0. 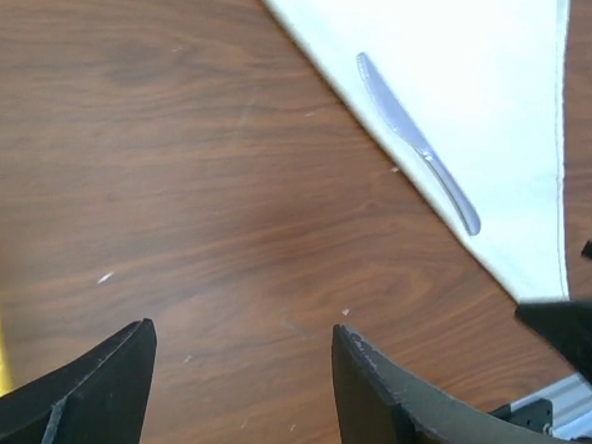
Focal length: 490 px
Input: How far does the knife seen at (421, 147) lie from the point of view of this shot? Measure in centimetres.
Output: 47.7 cm.
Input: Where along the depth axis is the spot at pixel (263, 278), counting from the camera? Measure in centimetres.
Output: Roughly 39.2 cm from the viewpoint.
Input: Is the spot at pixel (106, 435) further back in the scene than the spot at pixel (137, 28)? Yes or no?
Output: No.
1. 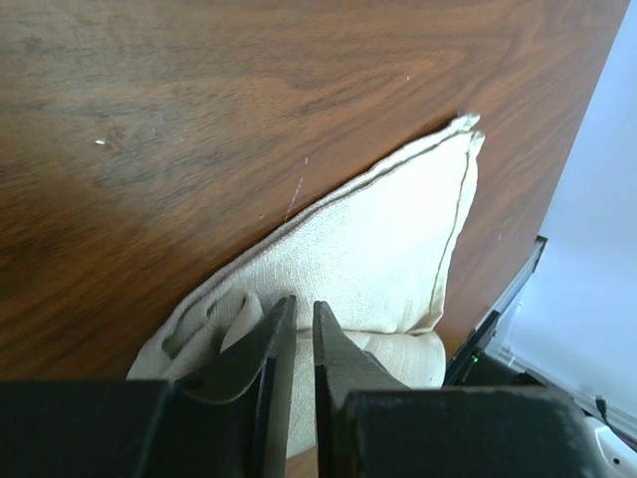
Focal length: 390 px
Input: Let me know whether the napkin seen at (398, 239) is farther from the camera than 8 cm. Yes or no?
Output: Yes.
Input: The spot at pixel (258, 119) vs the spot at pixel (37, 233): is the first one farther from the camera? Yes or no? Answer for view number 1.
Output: Yes.
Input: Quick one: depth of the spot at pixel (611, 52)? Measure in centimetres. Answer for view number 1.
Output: Maybe 49.4 cm.
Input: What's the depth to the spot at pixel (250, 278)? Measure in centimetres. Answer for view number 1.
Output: Roughly 13.4 cm from the viewpoint.
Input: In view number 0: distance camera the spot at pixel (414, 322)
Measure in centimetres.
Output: Somewhere near 48.6 cm.
